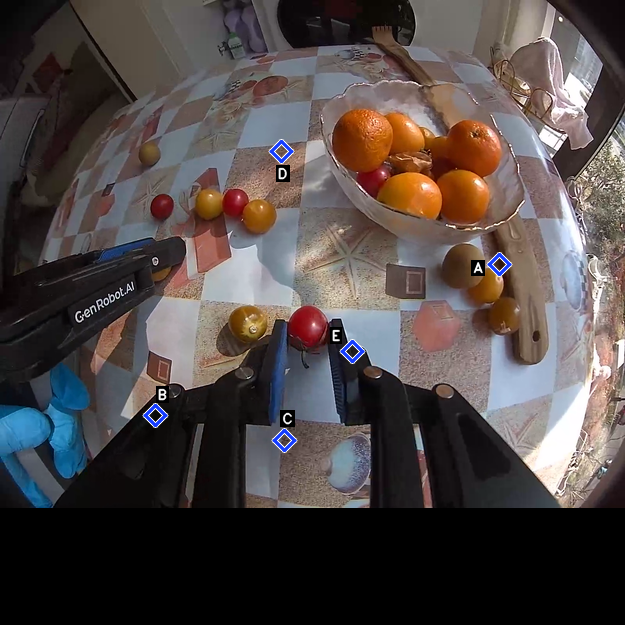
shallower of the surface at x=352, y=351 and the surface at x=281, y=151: The surface at x=352, y=351.
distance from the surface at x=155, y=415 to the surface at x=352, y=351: 78 millimetres.
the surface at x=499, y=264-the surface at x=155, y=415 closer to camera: The surface at x=155, y=415.
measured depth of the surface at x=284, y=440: 113 millimetres.
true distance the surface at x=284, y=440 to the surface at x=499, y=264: 174 millimetres.
